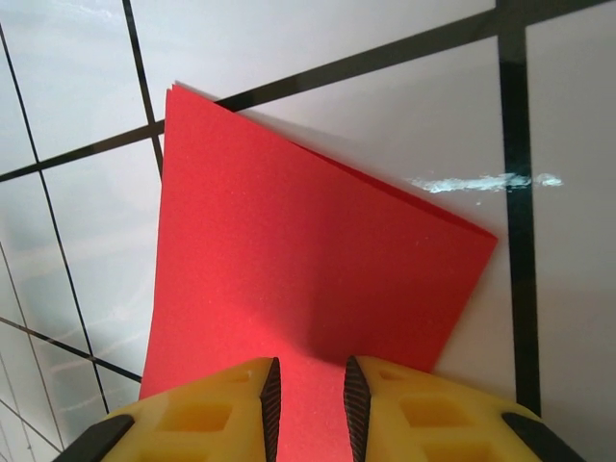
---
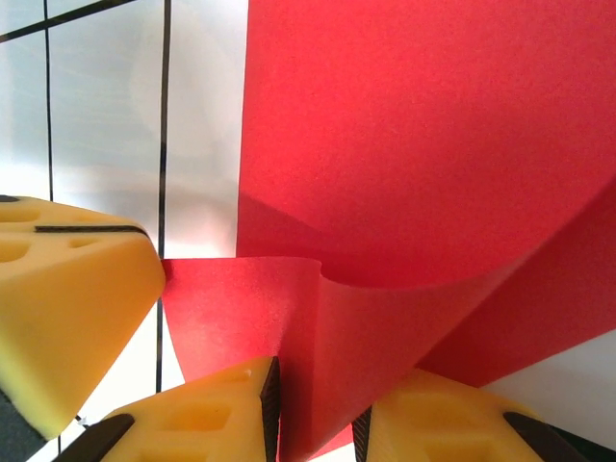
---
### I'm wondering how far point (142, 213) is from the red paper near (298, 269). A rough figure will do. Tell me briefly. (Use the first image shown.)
approx 7 cm

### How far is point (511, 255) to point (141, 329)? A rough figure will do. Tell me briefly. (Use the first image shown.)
roughly 14 cm

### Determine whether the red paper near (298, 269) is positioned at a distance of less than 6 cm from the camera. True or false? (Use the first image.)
False

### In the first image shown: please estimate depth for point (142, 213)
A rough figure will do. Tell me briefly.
Depth: 13 cm.

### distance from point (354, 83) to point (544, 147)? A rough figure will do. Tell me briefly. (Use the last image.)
Looks like 4 cm.

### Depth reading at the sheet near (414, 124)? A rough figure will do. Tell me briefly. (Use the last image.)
8 cm or so.

